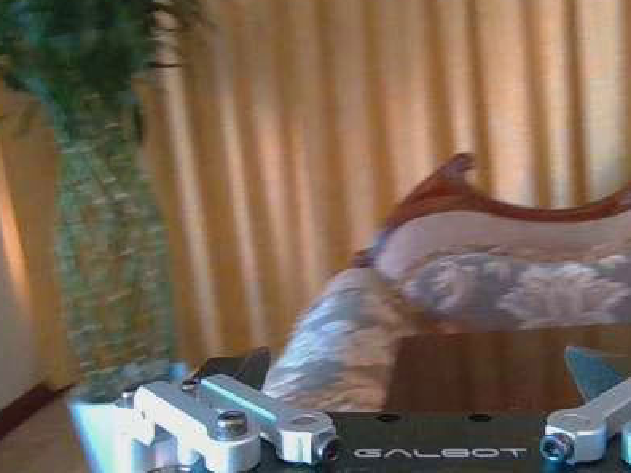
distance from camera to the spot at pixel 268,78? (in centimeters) 235.8 cm.
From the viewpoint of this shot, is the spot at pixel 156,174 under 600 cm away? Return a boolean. True
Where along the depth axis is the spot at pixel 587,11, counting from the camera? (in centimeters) 206.6 cm.
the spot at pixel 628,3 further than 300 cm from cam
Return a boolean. False
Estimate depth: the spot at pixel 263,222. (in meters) 2.471 m.
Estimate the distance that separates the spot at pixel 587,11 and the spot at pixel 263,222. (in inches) 55.6 in.
